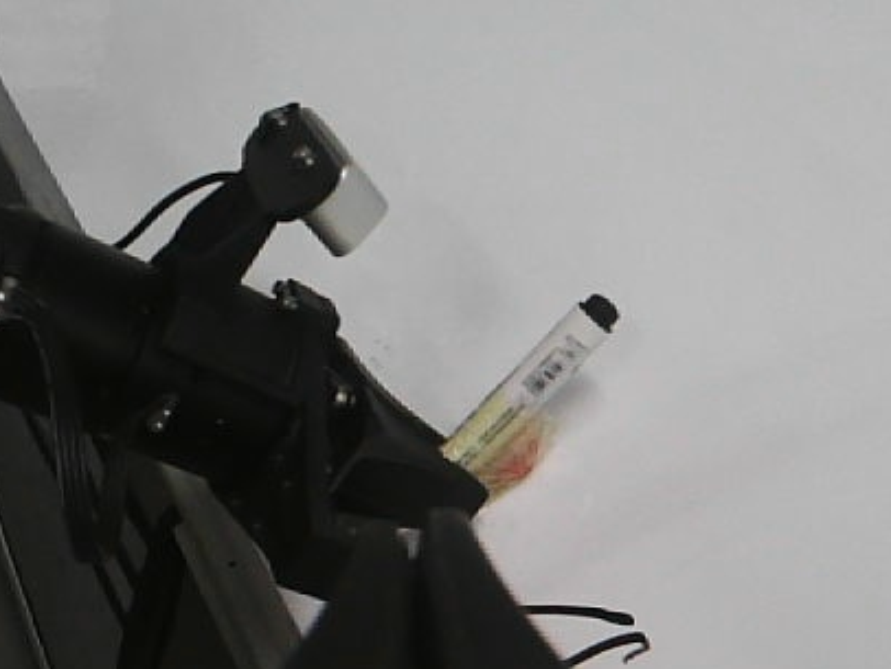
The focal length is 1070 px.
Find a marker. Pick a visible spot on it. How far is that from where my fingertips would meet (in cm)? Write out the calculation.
Where the fingertips would meet: at (424, 600), depth ≈ 11.7 cm
Marker: at (508, 409), depth ≈ 39.7 cm
Forward = object depth − fingertip depth = 39.7 − 11.7 = 28.0 cm
Right of the fingertips ≈ 3.3 cm
Down from the fingertips ≈ 0.5 cm
Total distance = √(forward² + right² + down²) = √(28.0² + 3.3² + 0.5²) = 28.2 cm
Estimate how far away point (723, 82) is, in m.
0.449
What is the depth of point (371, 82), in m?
0.528
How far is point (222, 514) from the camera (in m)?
0.438
